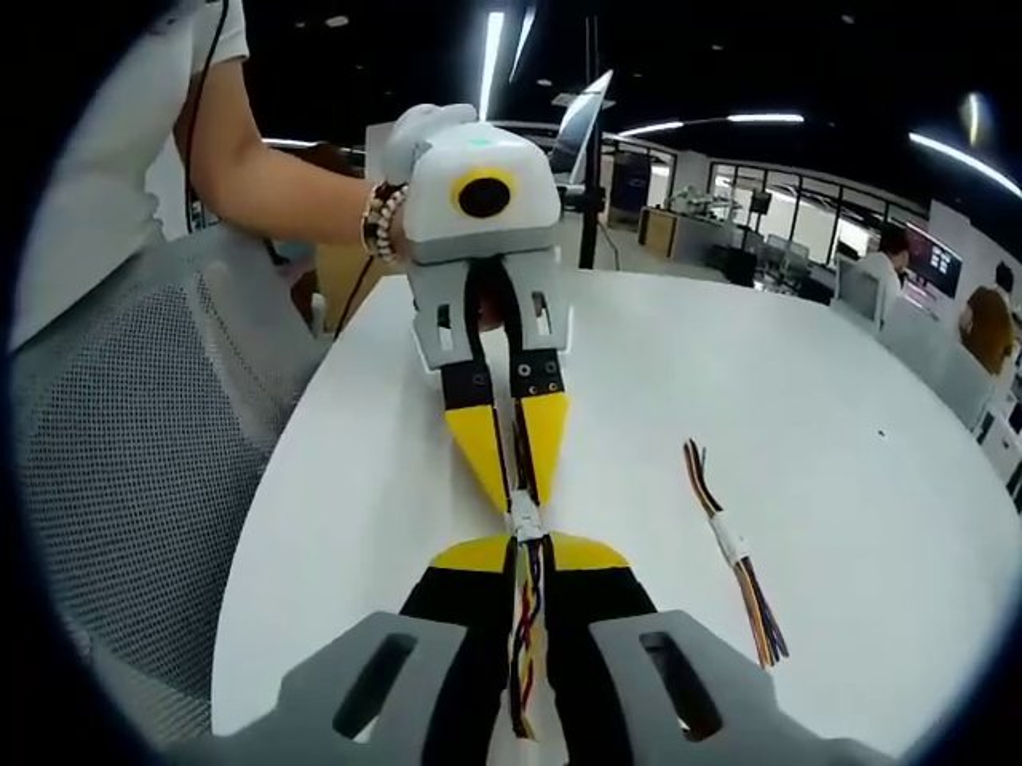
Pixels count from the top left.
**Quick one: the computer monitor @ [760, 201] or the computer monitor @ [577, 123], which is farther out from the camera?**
The computer monitor @ [760, 201].

